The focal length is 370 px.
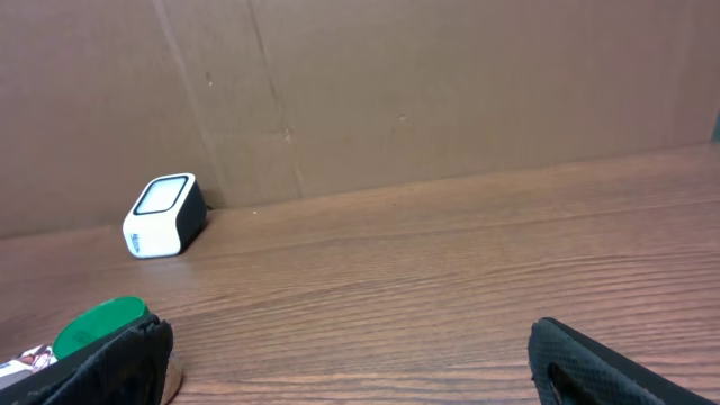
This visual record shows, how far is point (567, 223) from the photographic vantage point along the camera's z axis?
1.440 ft

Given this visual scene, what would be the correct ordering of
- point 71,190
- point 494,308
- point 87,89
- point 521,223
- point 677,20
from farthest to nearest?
point 71,190 → point 87,89 → point 677,20 → point 521,223 → point 494,308

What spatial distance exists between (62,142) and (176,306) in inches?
17.92

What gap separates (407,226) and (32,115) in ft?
2.245

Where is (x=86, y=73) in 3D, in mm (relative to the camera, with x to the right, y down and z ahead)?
(-446, -210, 595)

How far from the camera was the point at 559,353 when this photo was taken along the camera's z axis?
8.2 centimetres

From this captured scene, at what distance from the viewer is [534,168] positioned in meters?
0.597

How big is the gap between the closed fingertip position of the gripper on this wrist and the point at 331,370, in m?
0.242

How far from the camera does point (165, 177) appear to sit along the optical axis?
607 millimetres

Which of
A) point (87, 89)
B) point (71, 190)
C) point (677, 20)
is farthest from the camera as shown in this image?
point (71, 190)

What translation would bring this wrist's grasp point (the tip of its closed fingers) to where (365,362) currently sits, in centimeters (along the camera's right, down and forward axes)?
(0.7, 10.3, 21.6)

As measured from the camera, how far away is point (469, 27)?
520 millimetres

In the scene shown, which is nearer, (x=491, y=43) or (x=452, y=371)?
(x=452, y=371)

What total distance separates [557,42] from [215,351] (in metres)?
0.591

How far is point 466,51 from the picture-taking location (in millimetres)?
534

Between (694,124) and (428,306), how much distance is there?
0.536 m

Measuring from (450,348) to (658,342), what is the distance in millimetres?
156

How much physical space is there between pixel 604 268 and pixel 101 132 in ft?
2.544

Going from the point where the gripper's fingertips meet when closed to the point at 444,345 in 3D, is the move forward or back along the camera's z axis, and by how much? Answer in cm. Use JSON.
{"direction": "forward", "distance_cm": 21.6}

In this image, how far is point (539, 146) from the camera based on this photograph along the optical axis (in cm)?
58.9

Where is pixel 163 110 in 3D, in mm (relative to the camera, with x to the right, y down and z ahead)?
(-326, -152, 612)

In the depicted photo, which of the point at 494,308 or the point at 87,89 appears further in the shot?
the point at 87,89

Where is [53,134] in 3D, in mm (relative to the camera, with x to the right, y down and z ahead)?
(-548, -120, 652)

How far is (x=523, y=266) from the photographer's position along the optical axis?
38.4cm

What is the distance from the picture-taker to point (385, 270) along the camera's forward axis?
16.61 inches

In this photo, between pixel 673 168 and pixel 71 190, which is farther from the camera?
pixel 71 190

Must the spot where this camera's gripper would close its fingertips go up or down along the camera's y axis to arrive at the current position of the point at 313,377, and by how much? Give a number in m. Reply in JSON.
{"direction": "down", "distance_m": 0.114}
